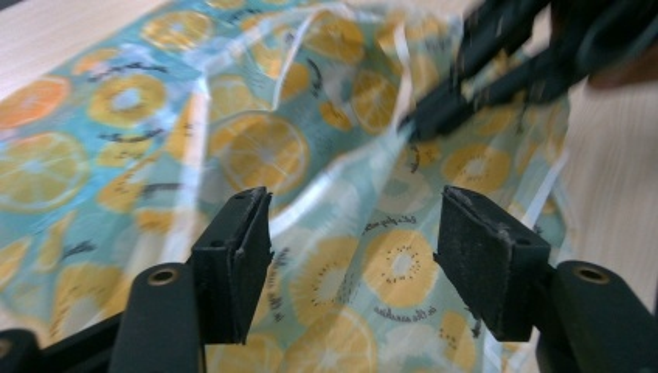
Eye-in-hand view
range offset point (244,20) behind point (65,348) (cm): 20.1
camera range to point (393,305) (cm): 20.6
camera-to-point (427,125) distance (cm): 20.2
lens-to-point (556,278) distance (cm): 6.2
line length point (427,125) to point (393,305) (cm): 11.1
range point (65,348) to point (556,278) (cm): 9.0
